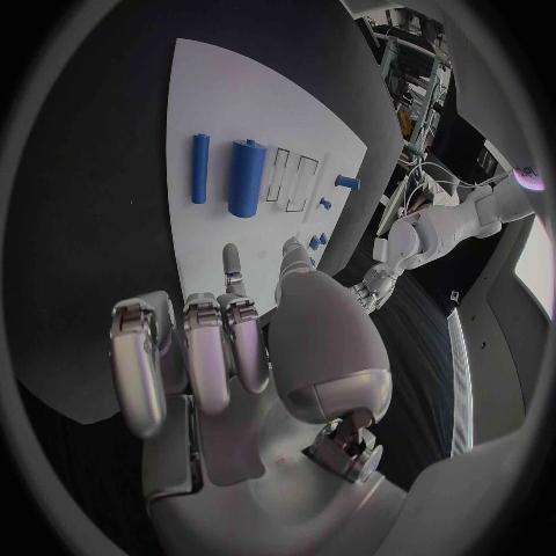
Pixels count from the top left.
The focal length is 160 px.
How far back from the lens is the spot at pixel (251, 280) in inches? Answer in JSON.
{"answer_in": 11.4}
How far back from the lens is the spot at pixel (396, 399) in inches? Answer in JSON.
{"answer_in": 29.2}
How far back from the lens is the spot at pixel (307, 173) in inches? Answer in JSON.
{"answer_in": 8.3}
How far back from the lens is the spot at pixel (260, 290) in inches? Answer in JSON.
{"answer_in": 13.0}
